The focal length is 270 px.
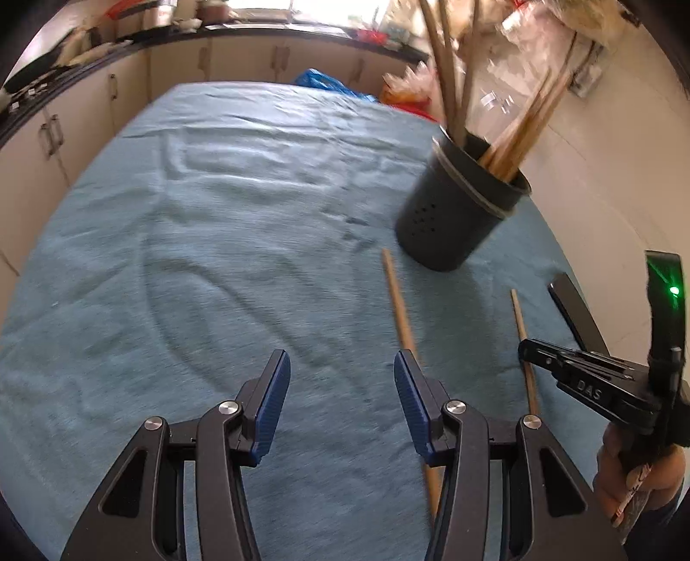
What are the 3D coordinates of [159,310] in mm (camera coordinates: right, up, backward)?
(-114, -14, -136)

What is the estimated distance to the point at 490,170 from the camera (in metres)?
0.177

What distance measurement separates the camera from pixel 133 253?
0.148 meters

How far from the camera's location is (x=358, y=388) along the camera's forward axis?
149 mm

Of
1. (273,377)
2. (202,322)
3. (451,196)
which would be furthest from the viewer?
(451,196)

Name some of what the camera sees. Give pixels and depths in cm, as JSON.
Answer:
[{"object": "black phone", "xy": [569, 311], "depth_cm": 25.0}, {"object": "dark utensil holder", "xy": [462, 207], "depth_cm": 16.5}]

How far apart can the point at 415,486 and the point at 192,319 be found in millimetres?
169

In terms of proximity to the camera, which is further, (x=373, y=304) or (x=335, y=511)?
(x=373, y=304)

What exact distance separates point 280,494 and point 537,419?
0.123 meters

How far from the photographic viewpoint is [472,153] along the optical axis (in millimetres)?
185

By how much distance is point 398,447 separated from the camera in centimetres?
13.5

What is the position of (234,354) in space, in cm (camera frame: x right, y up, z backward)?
(-6.2, -3.8, -13.9)

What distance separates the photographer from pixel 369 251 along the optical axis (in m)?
0.209

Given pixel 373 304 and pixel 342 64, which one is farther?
pixel 342 64

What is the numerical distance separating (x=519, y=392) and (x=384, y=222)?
0.639ft

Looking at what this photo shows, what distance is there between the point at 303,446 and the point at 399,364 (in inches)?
2.80

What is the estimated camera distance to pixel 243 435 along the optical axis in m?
0.067

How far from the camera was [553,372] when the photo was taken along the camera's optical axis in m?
0.148
